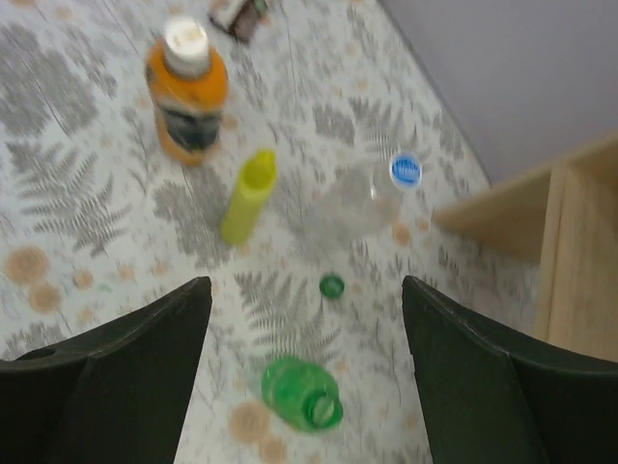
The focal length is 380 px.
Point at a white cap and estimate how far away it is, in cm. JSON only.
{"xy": [185, 39], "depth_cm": 27.7}
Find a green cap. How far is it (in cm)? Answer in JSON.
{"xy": [331, 284], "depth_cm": 46.6}
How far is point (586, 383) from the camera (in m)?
0.050
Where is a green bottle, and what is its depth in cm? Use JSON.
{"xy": [299, 391], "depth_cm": 32.6}
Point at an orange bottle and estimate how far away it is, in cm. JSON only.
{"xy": [185, 70], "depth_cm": 29.6}
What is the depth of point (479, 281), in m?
0.541
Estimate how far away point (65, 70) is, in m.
0.445
